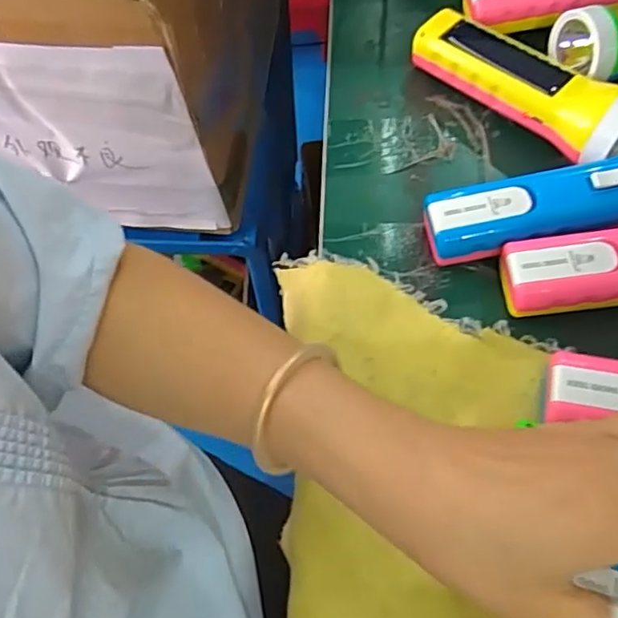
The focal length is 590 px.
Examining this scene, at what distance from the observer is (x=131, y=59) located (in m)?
0.407

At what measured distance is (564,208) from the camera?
33.7 centimetres

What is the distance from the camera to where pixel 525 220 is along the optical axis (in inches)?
13.35

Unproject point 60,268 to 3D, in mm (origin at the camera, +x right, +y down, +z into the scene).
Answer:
(-105, -17, 257)

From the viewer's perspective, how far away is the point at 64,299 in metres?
0.260

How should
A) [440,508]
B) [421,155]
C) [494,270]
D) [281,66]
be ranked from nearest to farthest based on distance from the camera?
[440,508]
[494,270]
[421,155]
[281,66]

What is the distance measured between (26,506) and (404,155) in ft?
1.000

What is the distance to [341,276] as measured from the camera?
366mm

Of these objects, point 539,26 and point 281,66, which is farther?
point 281,66

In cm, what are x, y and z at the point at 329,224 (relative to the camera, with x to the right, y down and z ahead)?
(1.4, -5.5, 38.9)

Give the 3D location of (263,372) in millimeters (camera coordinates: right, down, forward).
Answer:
(-20, 28, 259)

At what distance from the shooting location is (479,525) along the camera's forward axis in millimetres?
203

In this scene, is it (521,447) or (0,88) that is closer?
(521,447)

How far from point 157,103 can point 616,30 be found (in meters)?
0.322

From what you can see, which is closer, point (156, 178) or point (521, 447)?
point (521, 447)

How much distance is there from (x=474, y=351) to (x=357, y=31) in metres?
0.281

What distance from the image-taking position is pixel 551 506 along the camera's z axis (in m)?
0.200

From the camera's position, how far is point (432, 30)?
1.350 feet

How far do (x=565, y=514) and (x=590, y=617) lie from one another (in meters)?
0.040

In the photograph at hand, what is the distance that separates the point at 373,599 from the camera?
287 millimetres

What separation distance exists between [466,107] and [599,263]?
162 mm

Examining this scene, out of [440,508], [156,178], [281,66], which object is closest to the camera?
[440,508]

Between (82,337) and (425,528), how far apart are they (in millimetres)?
174
